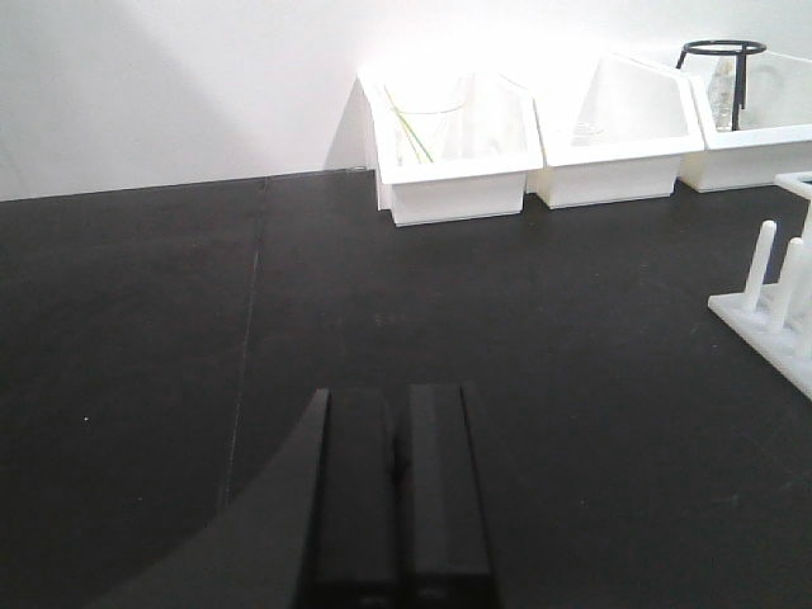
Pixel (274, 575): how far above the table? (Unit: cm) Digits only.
19.5
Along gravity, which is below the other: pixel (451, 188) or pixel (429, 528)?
pixel (451, 188)
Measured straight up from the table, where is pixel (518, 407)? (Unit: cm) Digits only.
0.0
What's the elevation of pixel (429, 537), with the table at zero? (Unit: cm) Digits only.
18.8
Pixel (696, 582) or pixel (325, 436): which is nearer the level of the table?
pixel (696, 582)
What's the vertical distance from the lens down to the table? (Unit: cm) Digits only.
25.2
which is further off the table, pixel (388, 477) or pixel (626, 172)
pixel (388, 477)
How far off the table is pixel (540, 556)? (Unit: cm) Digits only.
18.9
